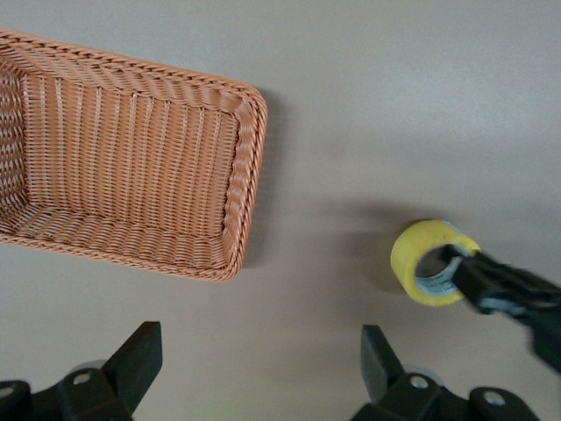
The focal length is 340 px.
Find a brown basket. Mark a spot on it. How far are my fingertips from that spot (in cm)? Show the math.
Where the fingertips would meet: pixel (261, 342), depth ≈ 16.4 cm
Brown basket: pixel (131, 157), depth ≈ 44.7 cm
Ahead = object depth − fingertip depth = 44.7 − 16.4 = 28.3 cm
Right of the fingertips ≈ -19.0 cm
Down from the fingertips ≈ -13.7 cm
Distance = √(ahead² + right² + down²) = √(28.3² + (-19.0)² + (-13.7)²) = 36.7 cm
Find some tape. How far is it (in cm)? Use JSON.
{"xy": [431, 289], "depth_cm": 46.9}
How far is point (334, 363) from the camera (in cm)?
55.1
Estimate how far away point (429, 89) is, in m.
0.43
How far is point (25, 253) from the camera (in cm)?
49.0
